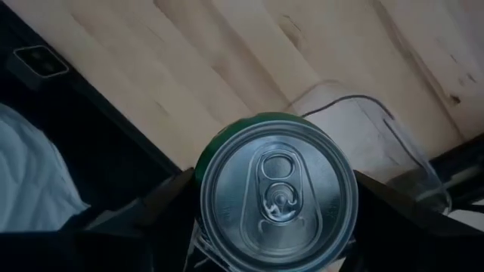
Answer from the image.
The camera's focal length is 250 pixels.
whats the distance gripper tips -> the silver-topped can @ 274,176 0.7 inches.
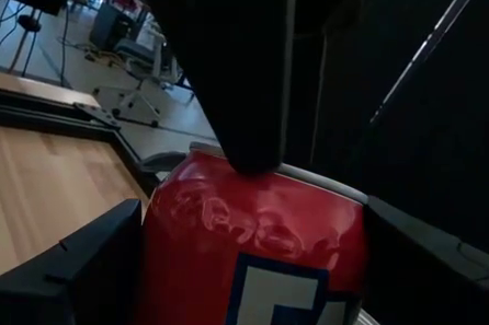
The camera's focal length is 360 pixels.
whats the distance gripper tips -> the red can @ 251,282 1.4 inches.
